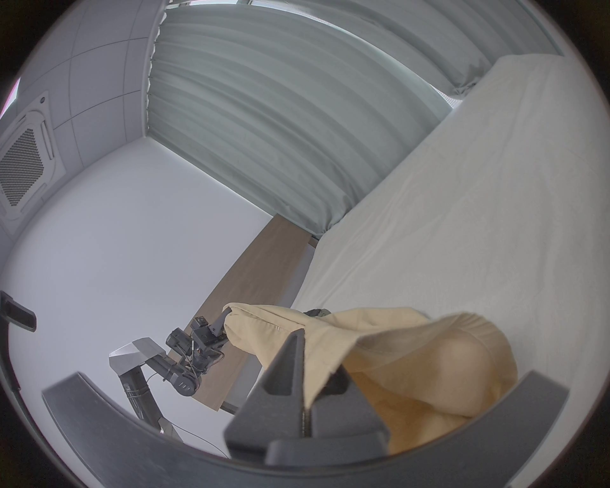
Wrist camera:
**Question:** Find the distance between the spot at pixel <392, 288> and the camera.
**Answer:** Estimated at 39.8 cm.

**Question:** Estimate the distance between the camera and the spot at pixel <274, 269>.
**Answer:** Close to 121.6 cm.

**Question:** The spot at pixel <381, 300> — depth?
**Answer:** Somewhere near 41.1 cm.

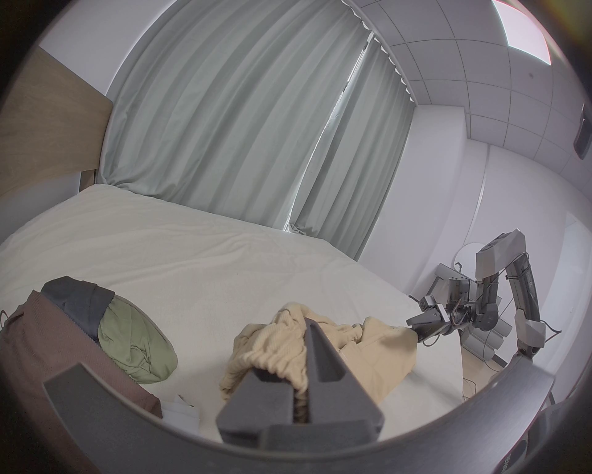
**Question:** Find the distance between the spot at pixel <398, 135> and the camera.
**Answer:** Estimated at 169.7 cm.

**Question:** Estimate the distance between the camera and the spot at pixel <276, 143>.
**Answer:** Close to 105.8 cm.

**Question:** The spot at pixel <392, 257> — depth?
**Answer:** Somewhere near 190.3 cm.

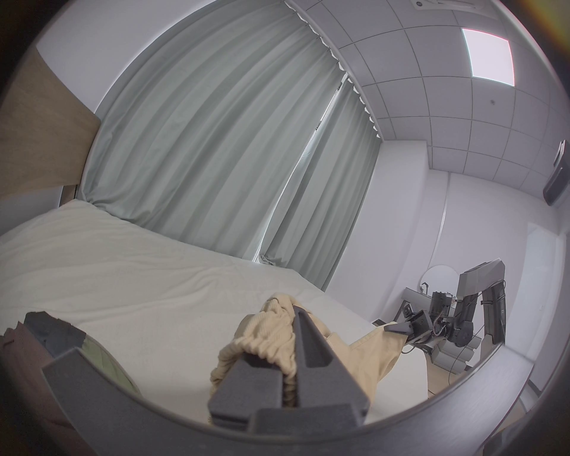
**Question:** Find the distance between the spot at pixel <318, 243> and the camera.
**Answer:** Estimated at 184.0 cm.

**Question:** Estimate the distance between the camera and the spot at pixel <413, 203>.
**Answer:** Close to 172.6 cm.

**Question:** The spot at pixel <318, 244> — depth?
**Answer:** Somewhere near 183.8 cm.

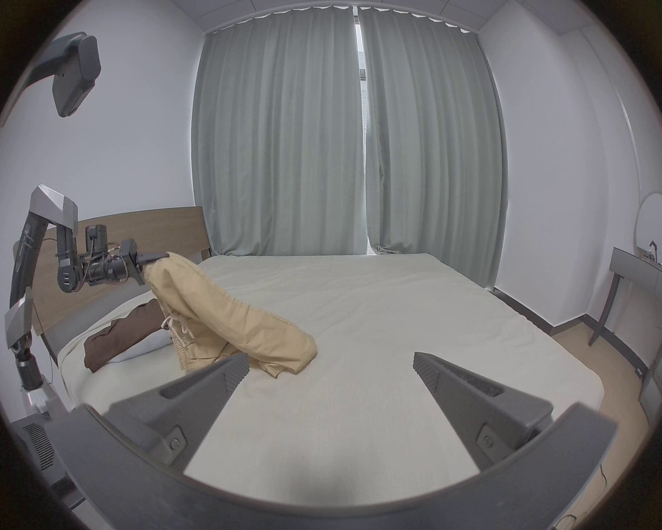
**Question:** Find the distance between the spot at pixel <386, 179> and the camera.
**Answer:** Estimated at 126.3 cm.

**Question:** Estimate the distance between the camera and the spot at pixel <376, 247>.
**Answer:** Close to 145.7 cm.

**Question:** The spot at pixel <459, 208> — depth?
**Answer:** Somewhere near 126.0 cm.

